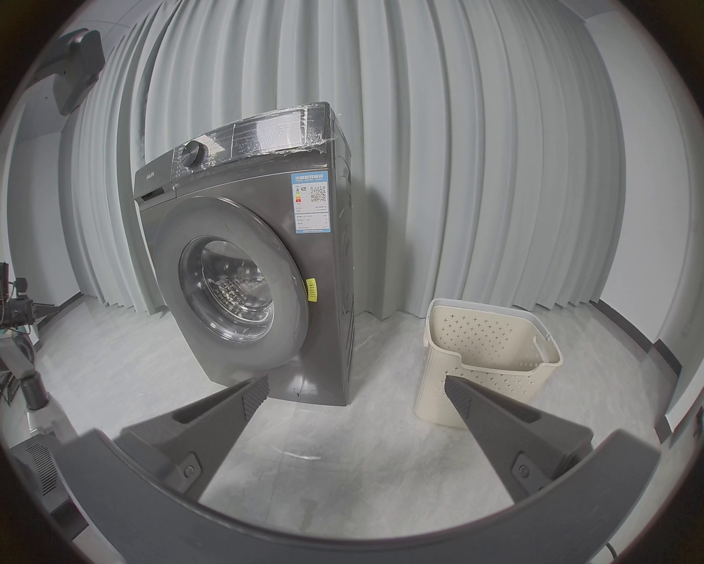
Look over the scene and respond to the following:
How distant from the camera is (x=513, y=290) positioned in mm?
955

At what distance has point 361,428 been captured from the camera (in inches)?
20.90

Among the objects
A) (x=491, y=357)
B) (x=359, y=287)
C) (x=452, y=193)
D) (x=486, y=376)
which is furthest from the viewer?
(x=359, y=287)

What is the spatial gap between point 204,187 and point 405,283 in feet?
3.178

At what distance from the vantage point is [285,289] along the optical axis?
40.6cm

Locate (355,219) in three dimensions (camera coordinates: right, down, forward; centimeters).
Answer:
(1.4, -29.1, 87.0)

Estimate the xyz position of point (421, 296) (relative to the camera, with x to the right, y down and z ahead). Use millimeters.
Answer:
(385, 86, 1034)

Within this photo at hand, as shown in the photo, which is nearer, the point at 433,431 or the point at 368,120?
the point at 433,431

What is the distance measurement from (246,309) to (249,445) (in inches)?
18.05

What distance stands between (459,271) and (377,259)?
1.482 feet

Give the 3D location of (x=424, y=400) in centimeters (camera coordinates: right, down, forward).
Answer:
(21.6, 35.3, 49.2)

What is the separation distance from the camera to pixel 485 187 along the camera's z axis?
765 millimetres

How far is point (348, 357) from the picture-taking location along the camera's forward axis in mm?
623

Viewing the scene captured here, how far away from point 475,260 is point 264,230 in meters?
1.020

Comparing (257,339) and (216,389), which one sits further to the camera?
(216,389)

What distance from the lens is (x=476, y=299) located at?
100.6cm

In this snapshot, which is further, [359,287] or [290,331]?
[359,287]

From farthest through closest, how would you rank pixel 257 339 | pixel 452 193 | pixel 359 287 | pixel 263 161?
pixel 359 287
pixel 452 193
pixel 257 339
pixel 263 161

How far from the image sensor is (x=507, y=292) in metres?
0.969

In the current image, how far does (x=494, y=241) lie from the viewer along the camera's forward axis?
86.6 cm

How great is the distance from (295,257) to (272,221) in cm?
8.4

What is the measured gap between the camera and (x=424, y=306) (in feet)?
3.454

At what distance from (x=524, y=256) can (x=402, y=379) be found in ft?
3.223
